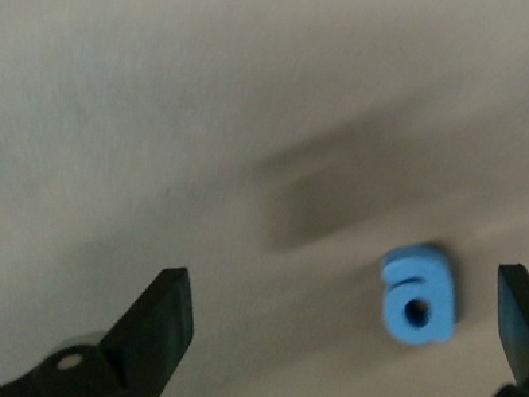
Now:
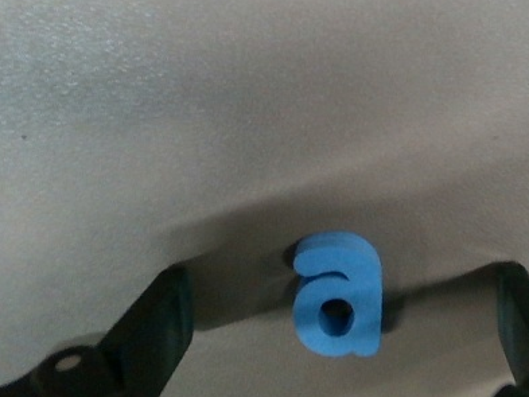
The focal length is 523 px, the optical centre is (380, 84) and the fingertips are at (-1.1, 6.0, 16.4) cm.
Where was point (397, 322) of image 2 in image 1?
[466, 312]
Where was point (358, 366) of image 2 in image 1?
[439, 350]
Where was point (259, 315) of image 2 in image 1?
[354, 316]
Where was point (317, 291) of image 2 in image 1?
[402, 294]
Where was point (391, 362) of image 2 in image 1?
[467, 345]
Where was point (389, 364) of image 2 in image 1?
[466, 346]
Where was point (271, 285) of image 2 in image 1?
[364, 292]
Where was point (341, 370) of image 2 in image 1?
[425, 355]
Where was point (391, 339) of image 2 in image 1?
[462, 327]
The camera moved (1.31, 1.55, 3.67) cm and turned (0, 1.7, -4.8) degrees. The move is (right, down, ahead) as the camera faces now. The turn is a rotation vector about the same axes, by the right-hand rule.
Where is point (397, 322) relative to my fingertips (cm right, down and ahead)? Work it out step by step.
Match in image 1: (466, 312)
Lens distortion: small
With the camera's turn undone = (466, 312) rotated by (0, -1.7, 4.8) degrees = (431, 317)
Disparity in x = 431 - 397 = 34 px
Pixels from centre = 431 - 380 = 51 px
Depth = (focal length · move right - pixels from centre · move ahead) / disparity = (523 · 1.31 - 51 · 3.67) / 34 = (685.13 - 187.17) / 34 = 497.96 / 34 = 14.6 cm
Right of the camera = (x - centre x) · depth / focal length = (397 - 380) · 14.6 / 523 = 0.5 cm
Down from the camera = (y - centre y) · depth / focal length = (322 - 84) · 14.6 / 523 = 6.6 cm
From the fingertips = (right, down, depth) - fingertips = (0.5, 6.6, 14.6) - (-1.1, 6.0, 16.4) = (1.6, 0.6, -1.8) cm
Between the fingers? yes
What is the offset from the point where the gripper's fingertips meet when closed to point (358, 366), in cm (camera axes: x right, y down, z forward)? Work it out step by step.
Match in image 1: (439, 350)
Lens distortion: small
With the camera's turn undone = (439, 350) rotated by (0, -1.7, 4.8) degrees = (401, 353)
Disparity in x = 401 - 358 = 43 px
Pixels from centre = 401 - 380 = 21 px
Depth = (focal length · move right - pixels from centre · move ahead) / disparity = (523 · 1.31 - 21 · 3.67) / 43 = (685.13 - 77.07) / 43 = 608.06 / 43 = 14.1 cm
Right of the camera = (x - centre x) · depth / focal length = (358 - 380) · 14.1 / 523 = -0.6 cm
Down from the camera = (y - centre y) · depth / focal length = (366 - 84) · 14.1 / 523 = 7.6 cm
From the fingertips = (right, down, depth) - fingertips = (-0.6, 7.6, 14.1) - (-1.1, 6.0, 16.4) = (0.5, 1.6, -2.3) cm
Between the fingers? maybe
